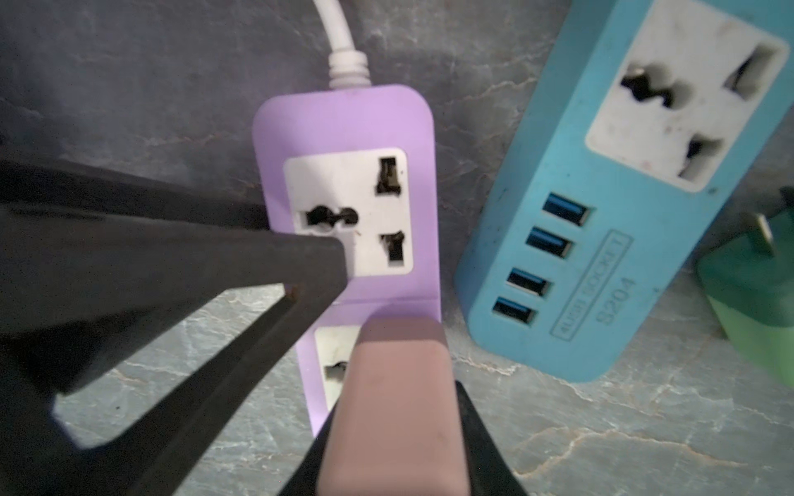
<question>How distant is the purple power strip @ x=373, y=118 from the gripper fingertips (cm)?</question>
<answer>about 8.3 cm</answer>
<question>How distant is the green plug from the gripper fingertips (cm)?</question>
<answer>about 12.0 cm</answer>
<question>How distant is the blue power strip @ x=594, y=222 from the gripper fingertips (cm)?</question>
<answer>about 7.9 cm</answer>
